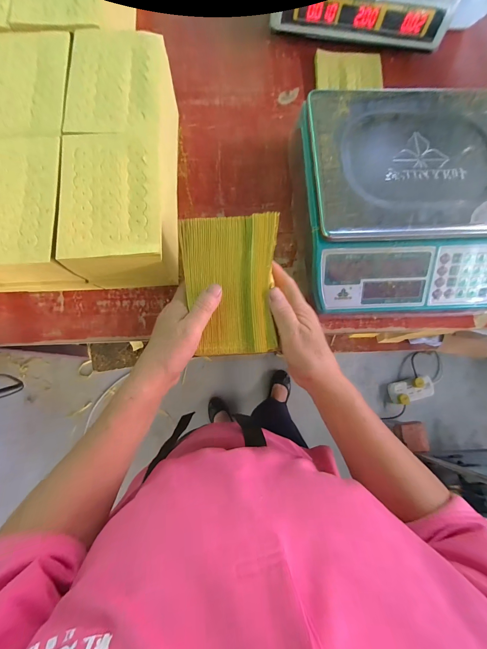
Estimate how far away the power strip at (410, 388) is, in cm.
127.6
